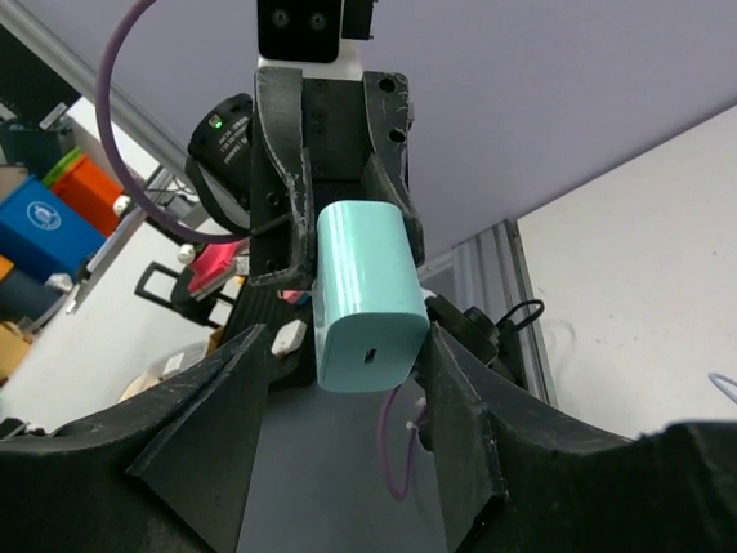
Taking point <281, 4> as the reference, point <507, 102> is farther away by 394 mm.
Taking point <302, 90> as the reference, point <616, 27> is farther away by 328 mm.
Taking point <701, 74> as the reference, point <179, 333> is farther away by 1425 mm.
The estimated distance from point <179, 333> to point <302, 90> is 1945 mm.
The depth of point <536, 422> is 80 mm.
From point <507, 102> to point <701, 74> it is 223 mm.
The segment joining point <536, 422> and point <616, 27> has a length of 629 mm.
